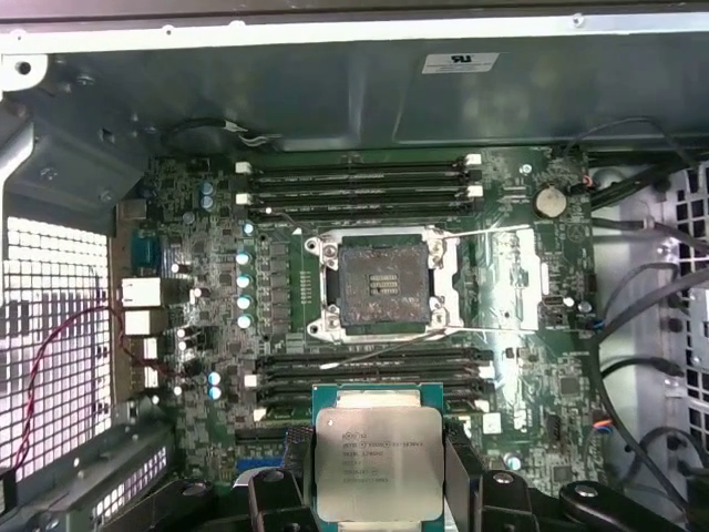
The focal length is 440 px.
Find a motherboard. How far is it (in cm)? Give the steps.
Location: (410, 265)
Edge pixels: (170, 320), (595, 320)
Apparent span = 595 - 170 = 425 px
Physical span ~ 28.1 cm
Depth = focal length * physical span / apparent span = 440 * 28.1 / 425 = 29.1 cm
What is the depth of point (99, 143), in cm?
20.0
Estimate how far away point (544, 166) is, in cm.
29.7
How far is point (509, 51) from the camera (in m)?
0.18
